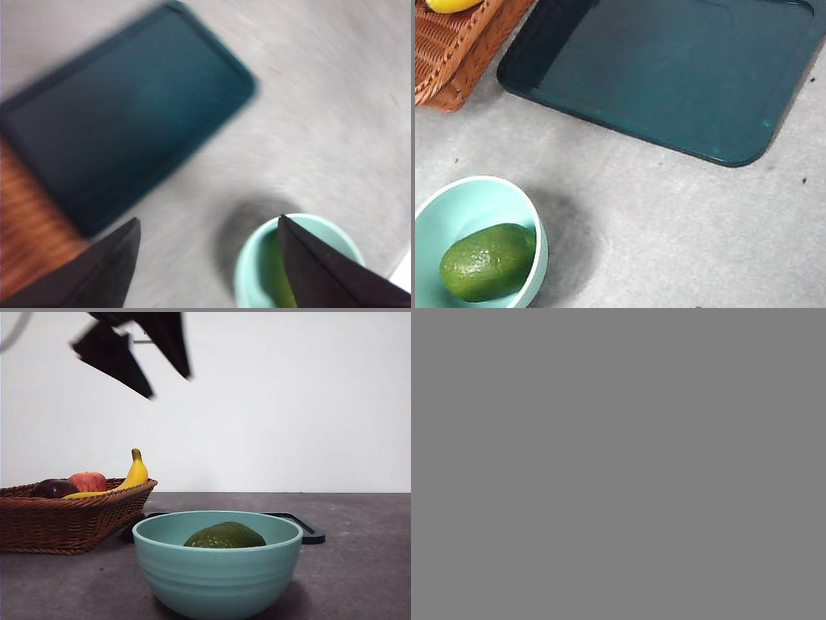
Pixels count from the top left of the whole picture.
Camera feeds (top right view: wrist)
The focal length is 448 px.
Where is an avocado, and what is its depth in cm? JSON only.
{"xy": [487, 262], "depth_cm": 32.3}
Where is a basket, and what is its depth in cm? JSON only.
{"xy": [416, 48], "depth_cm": 50.1}
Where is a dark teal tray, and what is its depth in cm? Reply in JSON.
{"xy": [674, 59], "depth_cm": 38.8}
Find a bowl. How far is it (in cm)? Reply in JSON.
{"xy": [460, 210], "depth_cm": 37.4}
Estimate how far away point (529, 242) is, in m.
0.333
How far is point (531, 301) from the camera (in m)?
0.357
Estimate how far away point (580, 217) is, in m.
0.368
